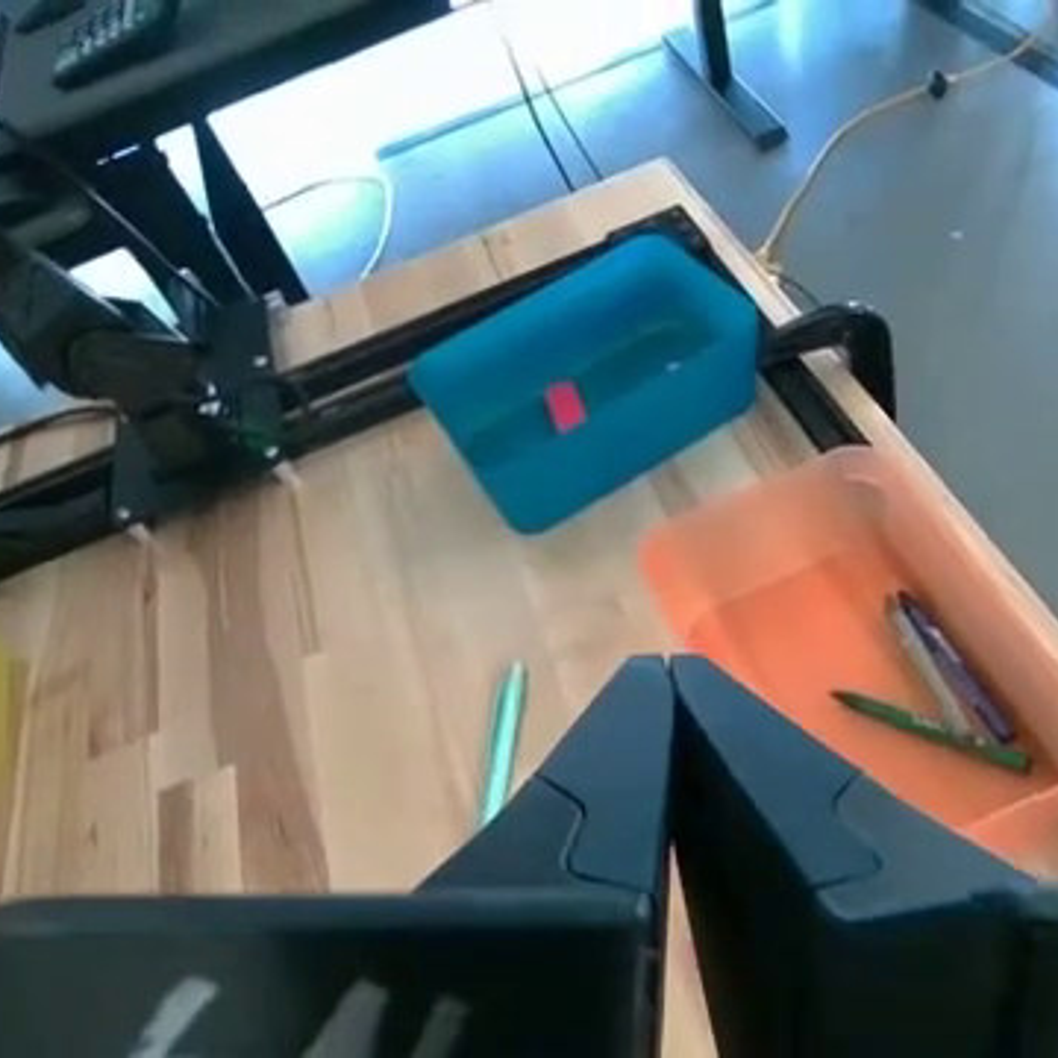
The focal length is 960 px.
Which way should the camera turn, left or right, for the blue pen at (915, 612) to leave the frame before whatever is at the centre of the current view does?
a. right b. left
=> b
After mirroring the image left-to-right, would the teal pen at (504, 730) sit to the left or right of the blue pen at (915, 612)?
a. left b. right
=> b
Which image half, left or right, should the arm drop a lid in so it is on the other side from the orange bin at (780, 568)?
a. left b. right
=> a
